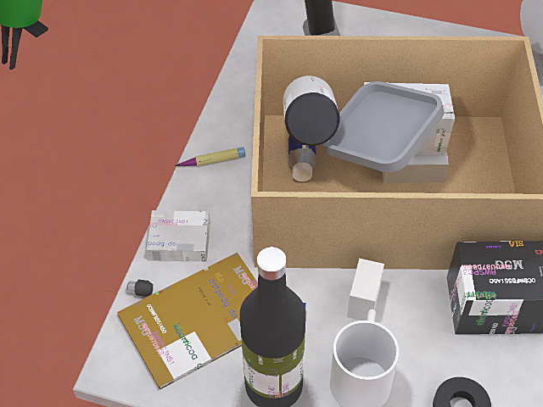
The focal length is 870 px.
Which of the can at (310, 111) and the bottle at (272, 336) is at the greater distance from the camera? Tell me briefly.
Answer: The can is more distant.
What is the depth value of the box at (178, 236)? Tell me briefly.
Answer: Close to 1.25 m.
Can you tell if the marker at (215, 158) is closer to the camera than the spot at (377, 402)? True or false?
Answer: False.
